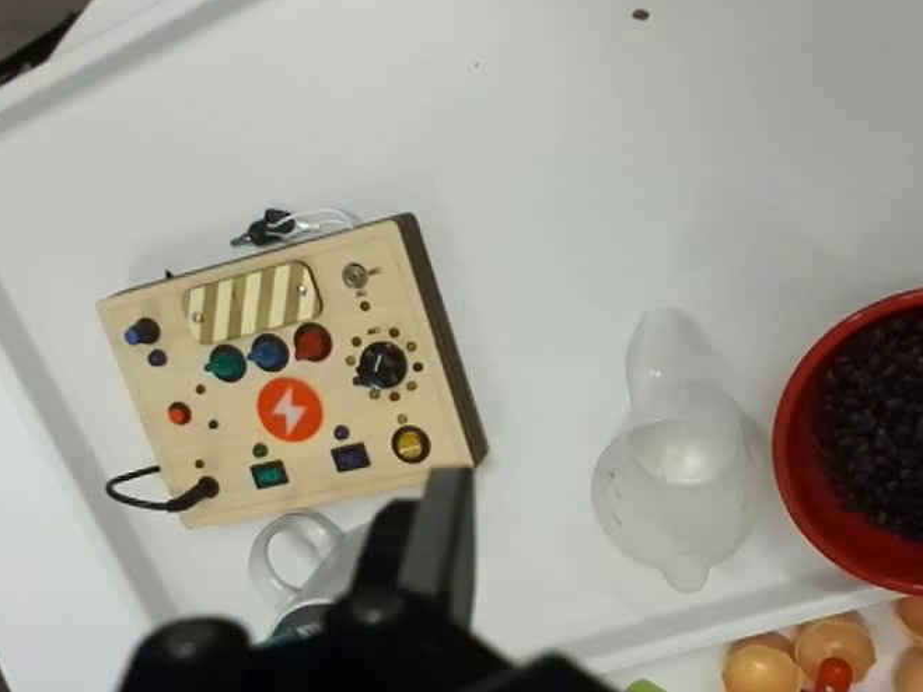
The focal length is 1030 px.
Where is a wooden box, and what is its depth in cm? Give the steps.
Position in the image: (345, 401)
Edges: (257, 254), (327, 504)
Apparent span = sqrt((327 - 257)**2 + (504 - 254)**2) = 260 px
Real span ~ 15.0 cm
Depth = focal length * real span / apparent span = 1030 * 15.0 / 260 = 59.4 cm
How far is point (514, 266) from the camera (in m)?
0.566
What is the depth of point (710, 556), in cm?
57.4
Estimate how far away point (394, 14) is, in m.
0.536
